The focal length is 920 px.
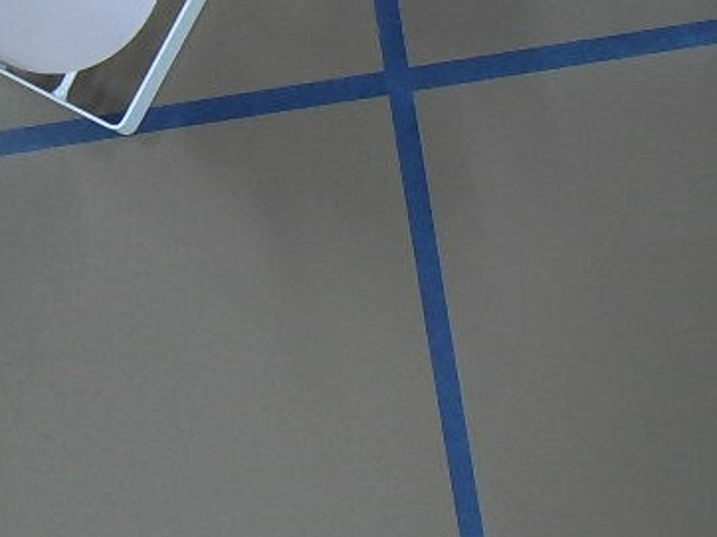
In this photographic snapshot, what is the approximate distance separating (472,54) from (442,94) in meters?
0.020

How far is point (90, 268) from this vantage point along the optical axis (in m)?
0.391

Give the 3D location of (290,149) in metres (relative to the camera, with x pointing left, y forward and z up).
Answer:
(0.027, 0.385, 0.048)

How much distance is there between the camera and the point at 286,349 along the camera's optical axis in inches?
15.07

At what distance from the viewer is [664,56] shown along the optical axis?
37.1 cm

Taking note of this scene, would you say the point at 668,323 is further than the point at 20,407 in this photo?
No

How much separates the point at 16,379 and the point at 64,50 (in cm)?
15.8

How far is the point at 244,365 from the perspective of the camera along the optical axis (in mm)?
384

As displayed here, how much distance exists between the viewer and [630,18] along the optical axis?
0.373 m

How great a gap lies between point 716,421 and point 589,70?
0.154m

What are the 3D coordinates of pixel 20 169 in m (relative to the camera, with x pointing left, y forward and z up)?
(0.136, 0.395, 0.040)

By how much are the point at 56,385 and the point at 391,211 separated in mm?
154

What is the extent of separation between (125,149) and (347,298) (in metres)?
0.108

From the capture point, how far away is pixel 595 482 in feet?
1.211

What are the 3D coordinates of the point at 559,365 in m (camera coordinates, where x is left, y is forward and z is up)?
(-0.082, 0.372, -0.040)

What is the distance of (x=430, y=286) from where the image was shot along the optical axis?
1.240 feet

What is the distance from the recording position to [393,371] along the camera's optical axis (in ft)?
1.241

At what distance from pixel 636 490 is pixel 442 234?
13.3cm

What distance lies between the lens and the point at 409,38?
38.1 cm

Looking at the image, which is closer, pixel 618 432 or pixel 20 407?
pixel 618 432
